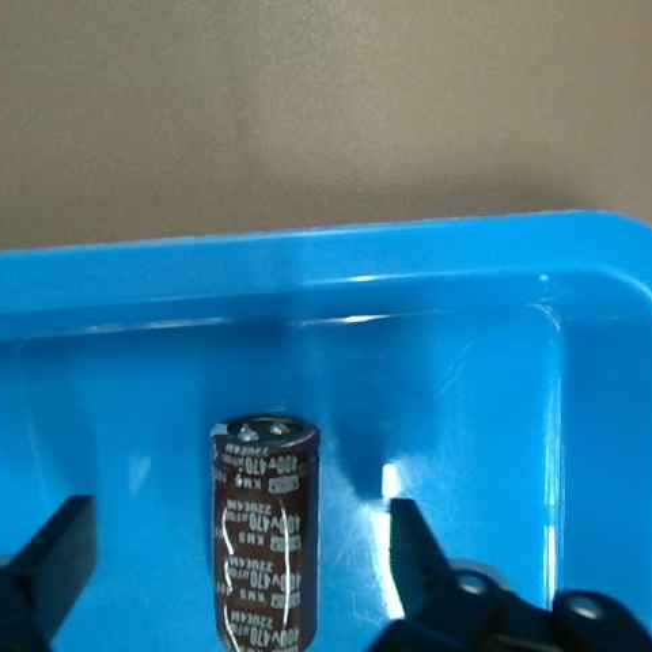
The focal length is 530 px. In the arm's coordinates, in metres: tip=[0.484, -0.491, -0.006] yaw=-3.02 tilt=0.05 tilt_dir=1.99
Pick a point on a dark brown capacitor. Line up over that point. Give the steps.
Dark brown capacitor: pixel (264, 530)
Where the gripper would land: (241, 530)
Gap right in the picture: about 0.007 m
Gap up in the picture: about 0.015 m
Picture right, in the arm's axes = (cos(yaw), sin(yaw)) = (cos(-3.02), sin(-3.02)) = (-0.993, -0.121)
Picture up, in the arm's axes = (-sin(yaw), cos(yaw)) = (0.121, -0.993)
Move = gap right * picture right + gap up * picture up = 0.007 * (-0.993, -0.121) + 0.015 * (0.121, -0.993) = (-0.005, -0.016) m
New position = tip + move = (0.484, -0.491) + (-0.005, -0.016) = (0.479, -0.507) m
Length of the move = sqrt((-0.005)^2 + (-0.016)^2) = 0.017 m
Lined up before moving (within 0.02 m)? 0.017 < 0.02, so yes
